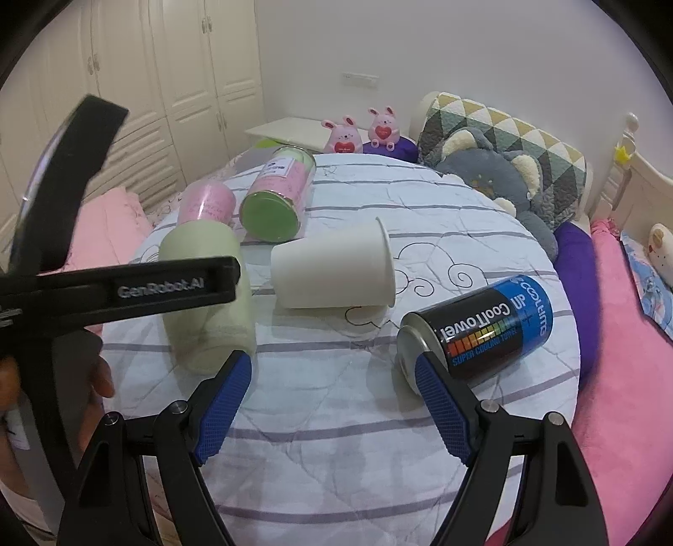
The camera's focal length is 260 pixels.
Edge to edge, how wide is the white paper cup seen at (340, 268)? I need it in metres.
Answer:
Best guess: 0.058 metres.
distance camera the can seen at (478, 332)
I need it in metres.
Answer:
0.133 metres or so.
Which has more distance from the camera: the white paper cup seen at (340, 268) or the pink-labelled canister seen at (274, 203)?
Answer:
The pink-labelled canister is deeper.
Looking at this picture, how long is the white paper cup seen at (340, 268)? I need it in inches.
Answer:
My estimate is 3.4 inches.
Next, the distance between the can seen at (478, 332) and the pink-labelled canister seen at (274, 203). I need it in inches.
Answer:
About 8.2 inches apart.
